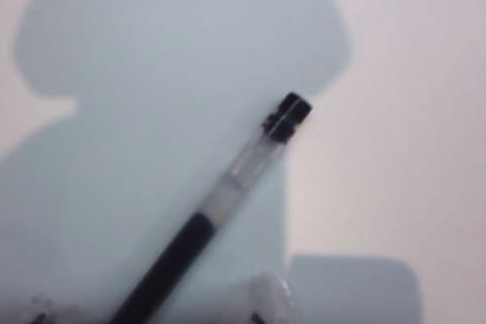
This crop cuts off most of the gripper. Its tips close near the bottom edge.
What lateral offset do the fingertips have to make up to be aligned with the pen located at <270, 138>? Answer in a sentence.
The lateral shift required before the jaws line up with the pen located at <270, 138> is 2.8 cm to the right.
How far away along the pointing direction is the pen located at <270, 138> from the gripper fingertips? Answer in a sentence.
Looking down the gripper's axis, the fingertips are behind the pen located at <270, 138> by 3.7 cm.
